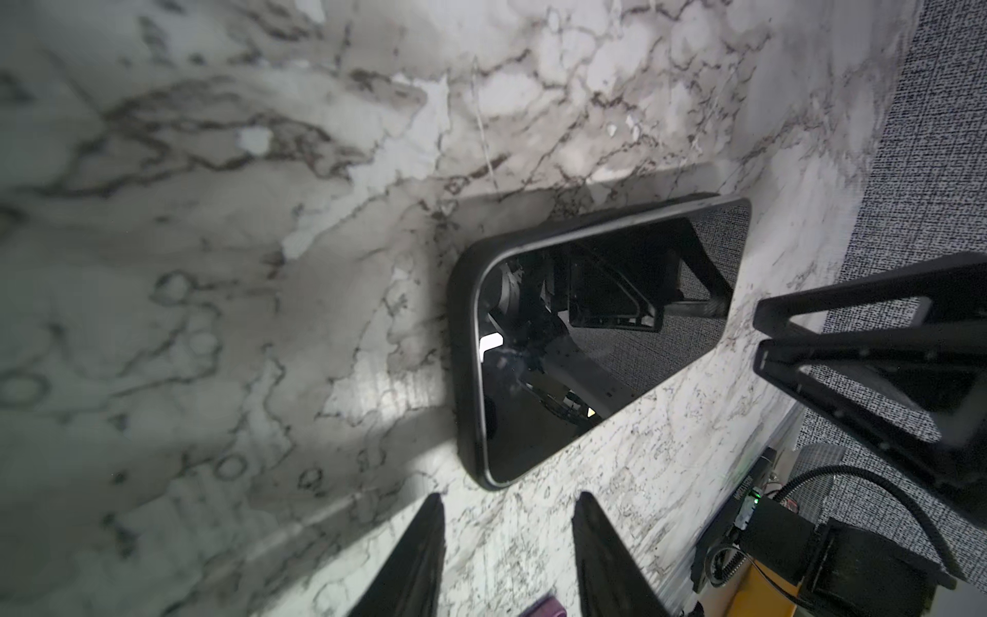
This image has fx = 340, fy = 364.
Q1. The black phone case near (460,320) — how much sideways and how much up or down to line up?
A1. Go 10 mm to the left and 49 mm up.

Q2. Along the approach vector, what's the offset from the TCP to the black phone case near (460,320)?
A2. About 14 mm, forward only.

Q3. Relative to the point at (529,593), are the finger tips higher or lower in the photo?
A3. The finger tips are higher in the photo.

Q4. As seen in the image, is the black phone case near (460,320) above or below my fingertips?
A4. The black phone case near (460,320) appears above the fingertips in the image.

